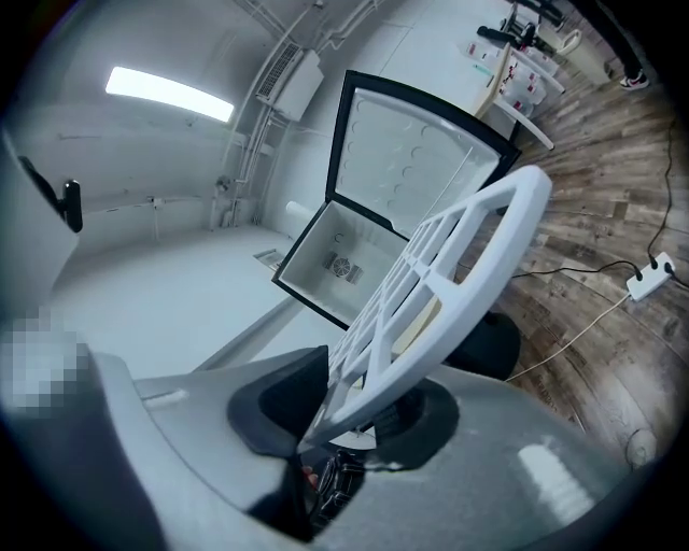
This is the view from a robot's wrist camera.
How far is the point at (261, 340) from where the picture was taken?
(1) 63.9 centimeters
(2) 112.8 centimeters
2
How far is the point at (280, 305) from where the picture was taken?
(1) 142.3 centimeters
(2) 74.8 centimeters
1
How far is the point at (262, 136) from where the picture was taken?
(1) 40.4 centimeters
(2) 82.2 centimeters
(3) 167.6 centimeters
3
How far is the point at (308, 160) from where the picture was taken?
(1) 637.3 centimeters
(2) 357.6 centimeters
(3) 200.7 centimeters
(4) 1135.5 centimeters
3
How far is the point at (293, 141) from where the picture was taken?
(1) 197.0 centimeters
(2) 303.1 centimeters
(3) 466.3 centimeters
1
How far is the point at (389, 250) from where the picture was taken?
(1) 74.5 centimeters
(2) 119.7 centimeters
1
